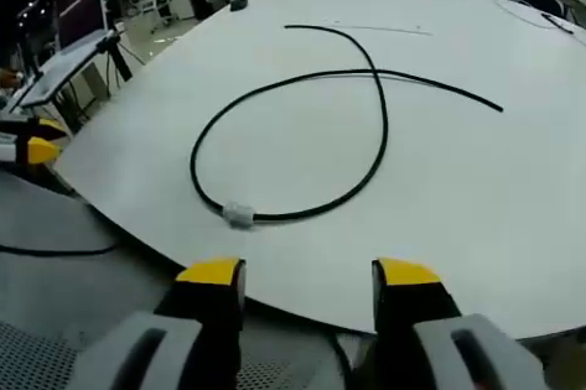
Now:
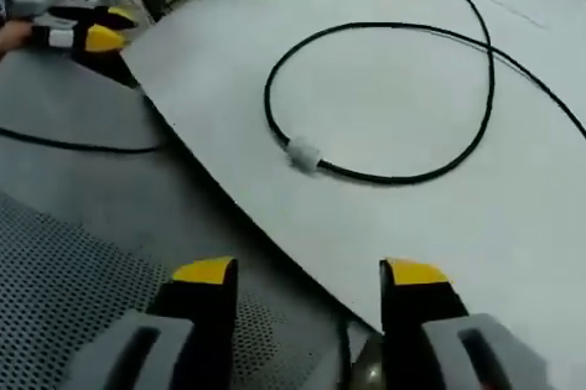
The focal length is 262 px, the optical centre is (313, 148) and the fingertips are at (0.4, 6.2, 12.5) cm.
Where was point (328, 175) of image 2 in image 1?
[265, 224]
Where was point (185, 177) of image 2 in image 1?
[144, 269]
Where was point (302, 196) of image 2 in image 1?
[248, 249]
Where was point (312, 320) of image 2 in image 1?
[300, 345]
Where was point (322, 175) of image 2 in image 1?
[260, 226]
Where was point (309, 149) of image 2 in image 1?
[242, 208]
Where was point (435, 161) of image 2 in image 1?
[350, 181]
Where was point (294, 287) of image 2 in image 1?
[275, 326]
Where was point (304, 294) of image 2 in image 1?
[286, 328]
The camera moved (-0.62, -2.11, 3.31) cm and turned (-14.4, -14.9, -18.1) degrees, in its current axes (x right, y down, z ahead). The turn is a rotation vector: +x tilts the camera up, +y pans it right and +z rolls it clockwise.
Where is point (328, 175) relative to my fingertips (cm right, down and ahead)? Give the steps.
Match in image 1: (265, 224)
Lens distortion: too large to triangulate
Estimated depth ≈ 23.5 cm
Right of the camera = (x - centre x) * depth / focal length = (328 - 313) * 23.5 / 262 = 1.3 cm
Down from the camera = (y - centre y) * depth / focal length = (175 - 148) * 23.5 / 262 = 2.4 cm
From the fingertips = (right, down, depth) - fingertips = (1.3, 2.4, 23.5) - (0.4, 6.2, 12.5) = (0.9, -3.8, 11.0) cm
If I closed now, would that point be between the fingertips? no
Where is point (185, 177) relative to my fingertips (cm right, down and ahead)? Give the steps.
Match in image 1: (144, 269)
Lens distortion: too large to triangulate
Estimated depth ≈ 26.2 cm
Right of the camera ≈ -14.0 cm
Down from the camera ≈ 3.2 cm
From the fingertips = (right, down, depth) - fingertips = (-14.0, 3.2, 26.2) - (0.4, 6.2, 12.5) = (-14.4, -3.0, 13.7) cm
If I closed now, would that point be between the fingertips? no
